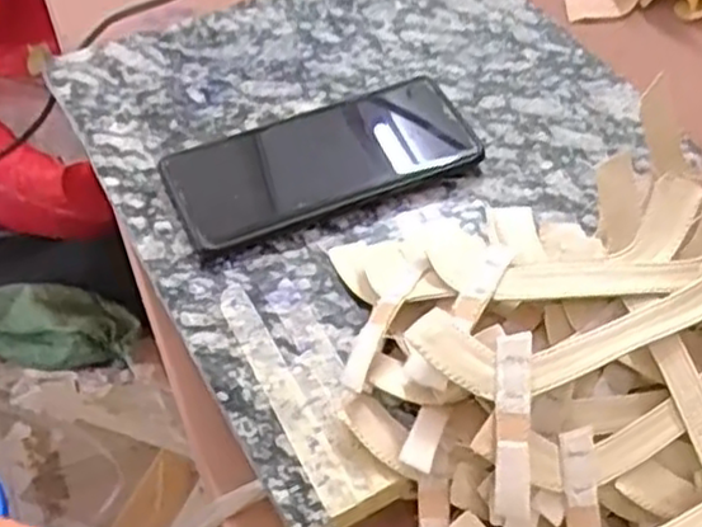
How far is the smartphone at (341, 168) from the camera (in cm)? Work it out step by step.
Opposite edges: (176, 213), (464, 117)
Real size across the view ≈ 16.3 cm
Size in pixels = √((464 − 176)² + (213 − 117)²) = 304 px
Focal length ≈ 850 px
Depth = focal length × real size / size in pixels = 850 × 16.3 / 304 = 45.6 cm
